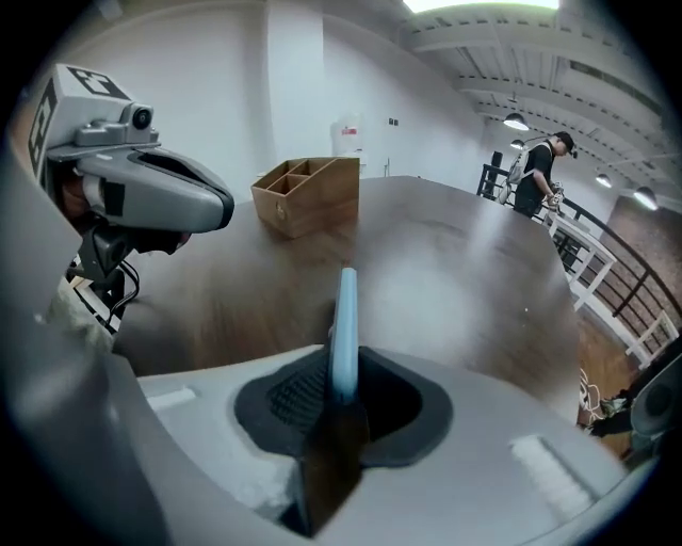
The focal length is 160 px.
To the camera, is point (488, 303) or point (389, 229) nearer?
point (488, 303)

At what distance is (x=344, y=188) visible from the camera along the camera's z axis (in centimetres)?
28.1

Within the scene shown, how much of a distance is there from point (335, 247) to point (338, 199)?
11.1 centimetres

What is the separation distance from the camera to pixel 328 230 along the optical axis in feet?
0.902

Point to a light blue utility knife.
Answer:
[346,332]

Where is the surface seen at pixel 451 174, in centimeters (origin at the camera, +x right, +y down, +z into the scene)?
(256.9, -233.9, 314.7)

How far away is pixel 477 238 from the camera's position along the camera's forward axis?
25.9 cm

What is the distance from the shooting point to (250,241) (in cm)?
25.6

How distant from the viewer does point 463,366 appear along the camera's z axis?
0.100m

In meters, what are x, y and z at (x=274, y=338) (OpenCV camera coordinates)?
(-0.060, 0.057, 0.126)

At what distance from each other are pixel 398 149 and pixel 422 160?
73.7 cm

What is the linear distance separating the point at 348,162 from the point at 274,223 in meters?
0.178

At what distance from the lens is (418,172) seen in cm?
262.1

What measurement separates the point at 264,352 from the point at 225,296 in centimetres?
9.3

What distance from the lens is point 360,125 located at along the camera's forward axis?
1423 millimetres

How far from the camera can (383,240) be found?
24.6 centimetres

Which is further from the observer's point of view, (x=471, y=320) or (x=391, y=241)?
(x=391, y=241)

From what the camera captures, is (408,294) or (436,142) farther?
(436,142)
